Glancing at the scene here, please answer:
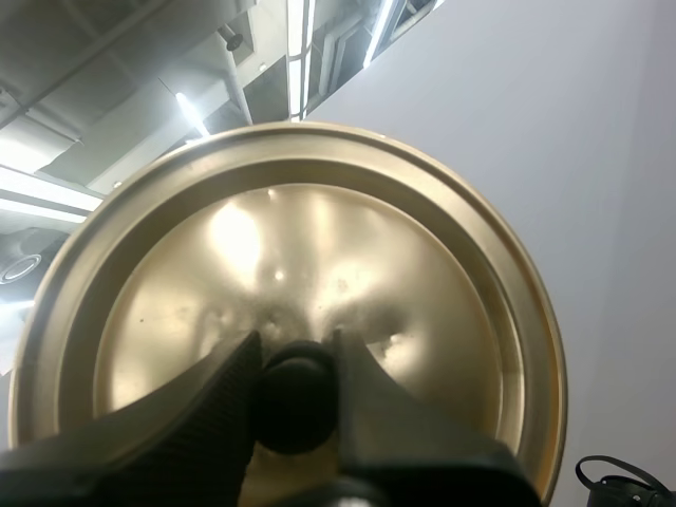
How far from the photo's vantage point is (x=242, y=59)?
2867 millimetres

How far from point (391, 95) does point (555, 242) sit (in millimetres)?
286

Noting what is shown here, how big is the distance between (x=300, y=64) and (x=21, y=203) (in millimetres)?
1720

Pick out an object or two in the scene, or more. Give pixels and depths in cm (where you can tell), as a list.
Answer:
- lid (317, 242)
- matt black knob (296, 392): 11.6 cm

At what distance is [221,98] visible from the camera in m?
3.072

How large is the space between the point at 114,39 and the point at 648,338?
2.401 metres

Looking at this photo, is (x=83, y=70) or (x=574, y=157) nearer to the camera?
(x=574, y=157)

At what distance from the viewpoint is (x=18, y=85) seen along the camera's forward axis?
72.86 inches

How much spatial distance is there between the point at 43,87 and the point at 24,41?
0.274 metres

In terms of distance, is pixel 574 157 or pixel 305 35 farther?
pixel 305 35

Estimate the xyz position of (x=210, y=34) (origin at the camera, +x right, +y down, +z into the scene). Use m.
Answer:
(-0.795, -1.289, 2.405)

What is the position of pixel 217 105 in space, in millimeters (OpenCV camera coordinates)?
(-978, -1123, 3118)

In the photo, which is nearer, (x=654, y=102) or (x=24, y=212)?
(x=654, y=102)

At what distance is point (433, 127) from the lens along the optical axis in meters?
0.518

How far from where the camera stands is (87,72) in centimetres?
204.0

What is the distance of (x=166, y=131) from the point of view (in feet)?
9.684

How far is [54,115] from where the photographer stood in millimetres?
2123

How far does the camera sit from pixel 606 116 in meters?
0.550
